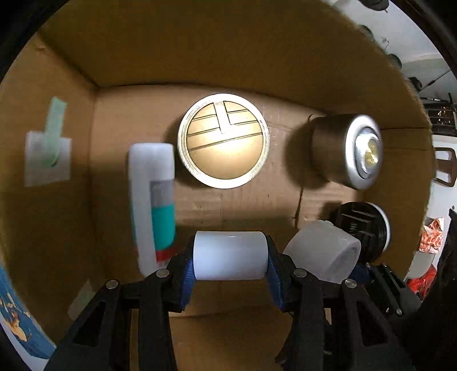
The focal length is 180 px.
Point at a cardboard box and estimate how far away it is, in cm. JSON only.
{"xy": [199, 51], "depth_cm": 7.4}
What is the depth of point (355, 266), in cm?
11.4
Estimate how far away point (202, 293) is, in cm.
15.8
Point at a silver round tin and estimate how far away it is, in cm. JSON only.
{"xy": [346, 151], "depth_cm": 10.5}
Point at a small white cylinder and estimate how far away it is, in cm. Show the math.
Pixel: (230, 258)
Edge pixels: (192, 256), (268, 256)
Apparent size = 268 - 192 = 76 px
True size ≈ 4.3 cm
Depth = focal length × true size / apparent size = 180 × 4.3 / 76 = 10.2 cm
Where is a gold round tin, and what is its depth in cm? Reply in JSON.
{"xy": [223, 140], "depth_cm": 10.6}
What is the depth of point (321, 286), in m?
0.061
